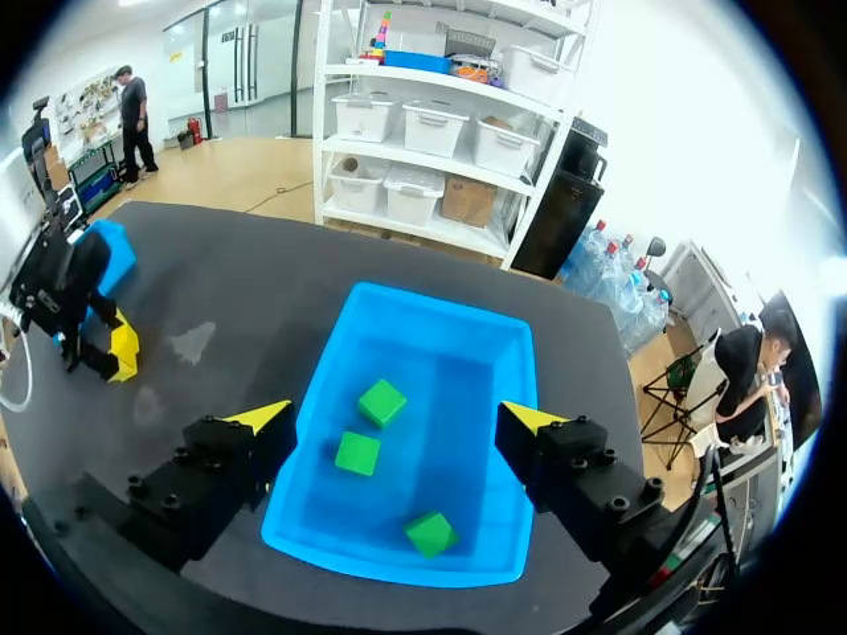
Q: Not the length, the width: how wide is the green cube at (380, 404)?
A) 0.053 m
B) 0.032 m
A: B
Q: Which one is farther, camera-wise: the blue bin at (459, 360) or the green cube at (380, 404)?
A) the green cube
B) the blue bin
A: B
